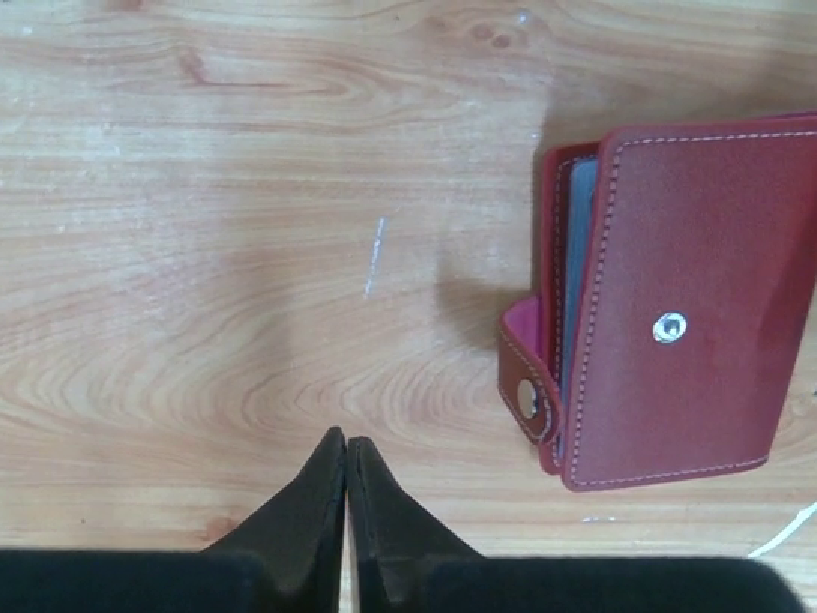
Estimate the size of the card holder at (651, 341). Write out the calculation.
Actual size ≈ 10.4 cm
Edges: (613, 488), (699, 125)
Apparent size = sqrt((699 - 613)^2 + (488 - 125)^2) = 373 px
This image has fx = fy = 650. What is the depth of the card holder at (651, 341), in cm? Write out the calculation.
Depth = focal length * actual size / apparent size = 650 * 10.4 / 373 = 18.1 cm
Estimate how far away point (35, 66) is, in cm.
15.2
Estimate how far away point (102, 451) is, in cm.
20.0
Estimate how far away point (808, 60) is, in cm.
17.0
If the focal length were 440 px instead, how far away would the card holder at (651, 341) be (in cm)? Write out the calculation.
Depth = focal length * actual size / apparent size = 440 * 10.4 / 373 = 12.3 cm
